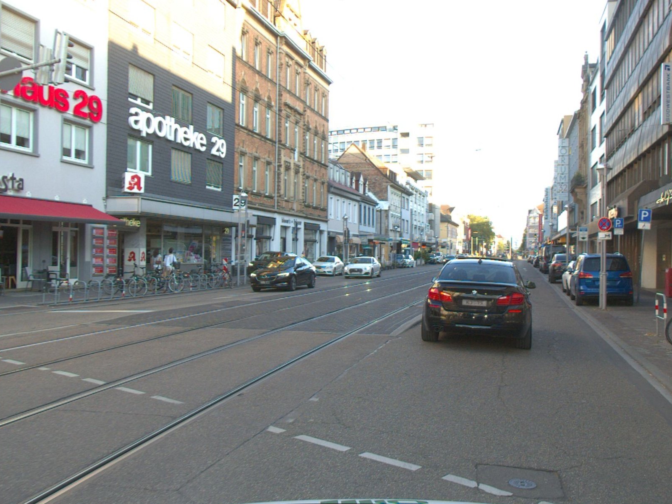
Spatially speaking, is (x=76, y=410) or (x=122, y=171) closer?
(x=76, y=410)

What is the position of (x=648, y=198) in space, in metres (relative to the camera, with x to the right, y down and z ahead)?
(11.71, -1.90, 25.33)

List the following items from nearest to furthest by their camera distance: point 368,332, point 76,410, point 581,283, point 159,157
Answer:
1. point 76,410
2. point 368,332
3. point 581,283
4. point 159,157

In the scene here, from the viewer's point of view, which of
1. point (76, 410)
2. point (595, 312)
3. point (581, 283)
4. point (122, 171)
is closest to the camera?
point (76, 410)

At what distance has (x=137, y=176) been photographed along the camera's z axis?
95.8ft

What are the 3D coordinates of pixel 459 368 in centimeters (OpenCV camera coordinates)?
(171, 154, 941)

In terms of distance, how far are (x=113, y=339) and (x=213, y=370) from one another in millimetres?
3825

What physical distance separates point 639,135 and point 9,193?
30.0m

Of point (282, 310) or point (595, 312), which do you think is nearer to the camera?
point (282, 310)

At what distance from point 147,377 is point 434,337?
4906 mm

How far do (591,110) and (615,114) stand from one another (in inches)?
697

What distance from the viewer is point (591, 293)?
2270 cm

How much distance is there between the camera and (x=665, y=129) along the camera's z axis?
28.6 meters

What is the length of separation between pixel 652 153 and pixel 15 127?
28012 mm

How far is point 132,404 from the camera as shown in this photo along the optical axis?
22.0 ft

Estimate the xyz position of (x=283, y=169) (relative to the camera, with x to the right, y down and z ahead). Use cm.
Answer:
(-387, -581, 4976)

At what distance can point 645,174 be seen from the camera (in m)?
35.1

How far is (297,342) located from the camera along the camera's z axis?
37.6ft

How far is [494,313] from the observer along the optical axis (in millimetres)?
10643

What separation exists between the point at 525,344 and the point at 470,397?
161 inches

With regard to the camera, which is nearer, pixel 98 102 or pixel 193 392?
pixel 193 392

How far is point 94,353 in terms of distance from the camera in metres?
10.1

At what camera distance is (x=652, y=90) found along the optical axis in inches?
1302
